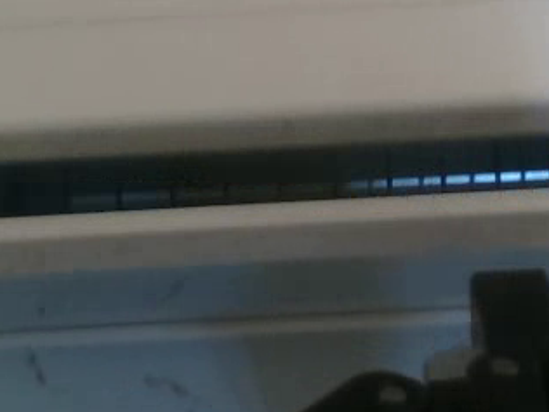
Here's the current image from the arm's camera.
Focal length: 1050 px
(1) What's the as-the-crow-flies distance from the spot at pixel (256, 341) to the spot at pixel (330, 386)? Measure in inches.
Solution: They're about 1.5 in apart.
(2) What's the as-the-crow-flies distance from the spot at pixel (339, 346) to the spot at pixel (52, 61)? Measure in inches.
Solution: They're about 12.1 in apart.
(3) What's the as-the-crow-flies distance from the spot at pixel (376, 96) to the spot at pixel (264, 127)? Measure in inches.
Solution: They're about 0.8 in apart.
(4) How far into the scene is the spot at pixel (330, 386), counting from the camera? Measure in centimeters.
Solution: About 47.3 cm.
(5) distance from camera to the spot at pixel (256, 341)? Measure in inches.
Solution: I'd estimate 18.9 in.
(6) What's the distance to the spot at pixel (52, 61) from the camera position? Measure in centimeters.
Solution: It's 19.3 cm away.
